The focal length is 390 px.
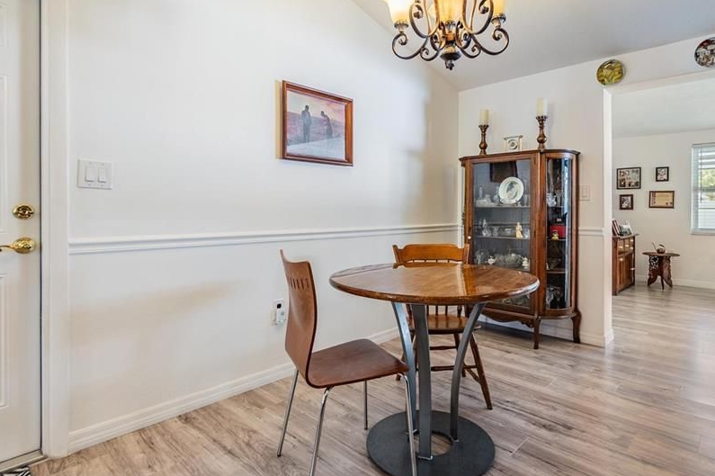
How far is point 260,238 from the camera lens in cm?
243

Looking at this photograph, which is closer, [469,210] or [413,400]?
[413,400]

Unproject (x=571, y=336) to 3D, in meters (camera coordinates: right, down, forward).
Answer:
(1.77, 0.81, 3.13)

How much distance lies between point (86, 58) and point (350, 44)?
1651 mm

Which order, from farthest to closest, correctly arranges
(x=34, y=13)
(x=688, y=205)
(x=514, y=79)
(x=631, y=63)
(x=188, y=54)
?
(x=688, y=205), (x=514, y=79), (x=631, y=63), (x=188, y=54), (x=34, y=13)

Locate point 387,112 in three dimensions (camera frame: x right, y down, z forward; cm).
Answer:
(25, -102, 310)

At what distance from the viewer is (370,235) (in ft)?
10.0

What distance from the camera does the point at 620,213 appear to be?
5895mm

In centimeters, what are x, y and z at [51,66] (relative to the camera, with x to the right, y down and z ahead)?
(-128, -73, 175)

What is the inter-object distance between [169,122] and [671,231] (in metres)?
6.49

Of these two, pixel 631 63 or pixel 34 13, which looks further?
pixel 631 63

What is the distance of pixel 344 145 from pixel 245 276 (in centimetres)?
113

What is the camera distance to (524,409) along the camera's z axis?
2054mm

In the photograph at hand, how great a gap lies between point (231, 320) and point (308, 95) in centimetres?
147

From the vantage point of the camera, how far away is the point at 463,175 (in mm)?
3663

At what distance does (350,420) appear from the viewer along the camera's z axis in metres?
2.03

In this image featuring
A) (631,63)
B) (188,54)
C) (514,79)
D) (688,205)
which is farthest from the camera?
(688,205)

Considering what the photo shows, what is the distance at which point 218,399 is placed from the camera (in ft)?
7.57

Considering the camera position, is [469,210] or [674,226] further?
[674,226]

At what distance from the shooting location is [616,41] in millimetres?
2580

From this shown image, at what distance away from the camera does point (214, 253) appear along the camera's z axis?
2.26 metres

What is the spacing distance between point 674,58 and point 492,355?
8.06ft

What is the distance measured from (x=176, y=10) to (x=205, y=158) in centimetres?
76
